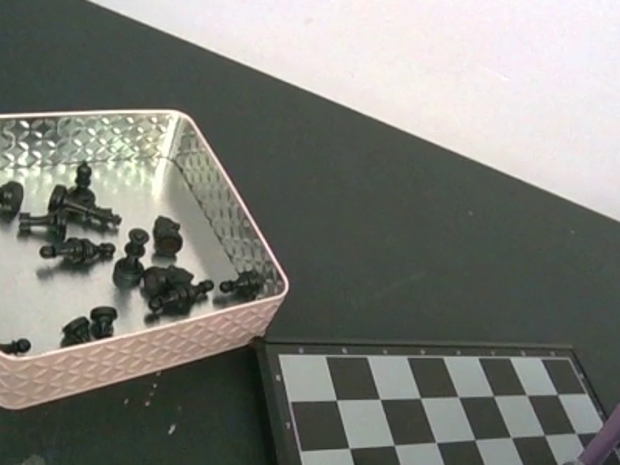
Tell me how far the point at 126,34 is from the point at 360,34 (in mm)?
225

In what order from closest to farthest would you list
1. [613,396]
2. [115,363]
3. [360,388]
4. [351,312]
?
[115,363] < [360,388] < [351,312] < [613,396]

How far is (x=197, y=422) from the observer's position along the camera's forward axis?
0.340 m

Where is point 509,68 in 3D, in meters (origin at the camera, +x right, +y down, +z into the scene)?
(0.201, -0.164, 0.632)

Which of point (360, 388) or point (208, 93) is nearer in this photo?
point (360, 388)

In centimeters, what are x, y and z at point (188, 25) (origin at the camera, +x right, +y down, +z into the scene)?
(-12.2, -20.5, 62.6)

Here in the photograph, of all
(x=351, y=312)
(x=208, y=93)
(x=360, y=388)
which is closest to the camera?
(x=360, y=388)

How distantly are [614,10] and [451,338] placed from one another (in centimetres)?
35.6

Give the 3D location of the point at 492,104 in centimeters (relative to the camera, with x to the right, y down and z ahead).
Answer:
(19.2, -13.4, 65.9)

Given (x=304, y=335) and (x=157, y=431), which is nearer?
(x=157, y=431)

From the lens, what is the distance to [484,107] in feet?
2.171

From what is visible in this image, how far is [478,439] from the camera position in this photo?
39.0cm

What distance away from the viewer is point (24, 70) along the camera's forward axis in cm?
49.3

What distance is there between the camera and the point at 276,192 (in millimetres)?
507

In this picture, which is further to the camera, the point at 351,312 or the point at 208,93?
the point at 208,93

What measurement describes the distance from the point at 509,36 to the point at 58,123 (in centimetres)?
43.1

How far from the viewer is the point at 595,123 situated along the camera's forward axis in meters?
0.663

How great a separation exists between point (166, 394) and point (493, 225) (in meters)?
0.380

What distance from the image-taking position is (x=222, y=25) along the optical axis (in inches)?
24.56

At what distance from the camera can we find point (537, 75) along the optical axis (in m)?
0.633

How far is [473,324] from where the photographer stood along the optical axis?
0.487 metres

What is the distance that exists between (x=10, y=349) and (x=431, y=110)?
495 mm

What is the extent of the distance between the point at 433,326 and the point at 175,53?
35.2cm
